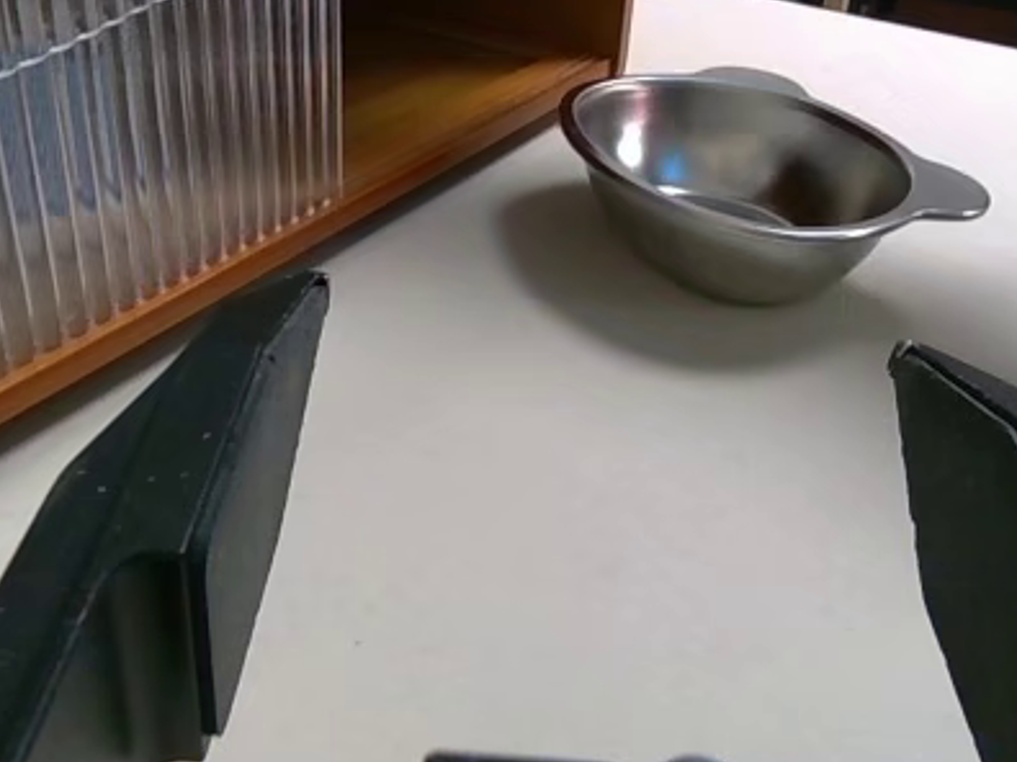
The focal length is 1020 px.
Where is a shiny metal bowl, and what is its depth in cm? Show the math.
Pixel: (753, 191)
Endpoints: (569, 96), (868, 252)
Size in the image = √((868 − 569)² + (252 − 96)²) = 337 px
Real size ≈ 12.4 cm
Depth = focal length × real size ÷ size in the image = 1020 × 12.4 ÷ 337 = 37.5 cm
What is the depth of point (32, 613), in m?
0.063
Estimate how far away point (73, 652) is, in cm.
6.2
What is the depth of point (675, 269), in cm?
35.4
